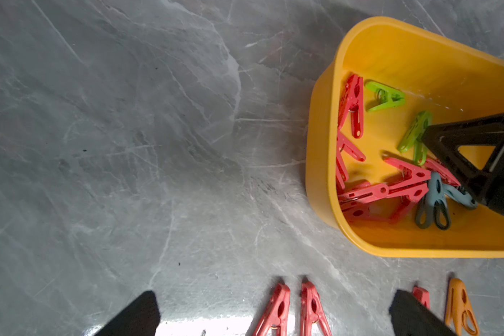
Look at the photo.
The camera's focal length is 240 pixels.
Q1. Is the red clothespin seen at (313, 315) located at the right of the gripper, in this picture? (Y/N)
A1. Y

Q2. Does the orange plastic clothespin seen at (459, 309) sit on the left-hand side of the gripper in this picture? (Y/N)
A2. N

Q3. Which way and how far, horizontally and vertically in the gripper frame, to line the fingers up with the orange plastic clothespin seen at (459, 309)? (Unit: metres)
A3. right by 0.192 m, down by 0.156 m

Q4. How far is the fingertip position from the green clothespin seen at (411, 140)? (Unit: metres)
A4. ~0.222 m

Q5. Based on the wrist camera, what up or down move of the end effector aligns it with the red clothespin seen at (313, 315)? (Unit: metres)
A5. down by 0.112 m

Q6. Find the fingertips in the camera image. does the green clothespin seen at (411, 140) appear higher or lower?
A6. higher

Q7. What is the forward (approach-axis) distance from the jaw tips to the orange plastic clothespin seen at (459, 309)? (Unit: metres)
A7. ~0.102 m

